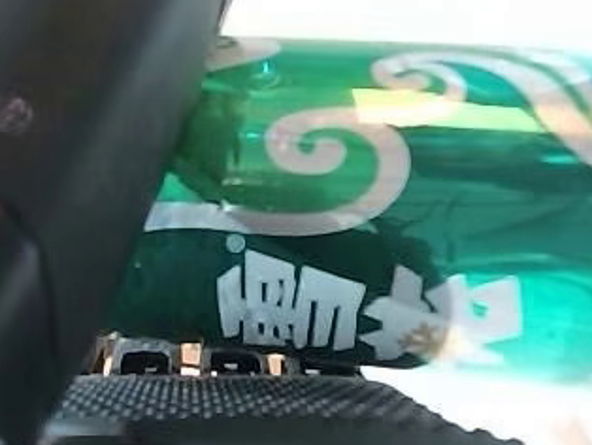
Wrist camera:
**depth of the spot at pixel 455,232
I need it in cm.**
8.8

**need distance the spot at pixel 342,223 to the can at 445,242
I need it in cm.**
1.5

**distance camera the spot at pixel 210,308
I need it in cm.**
8.5

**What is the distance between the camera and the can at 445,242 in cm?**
8.8

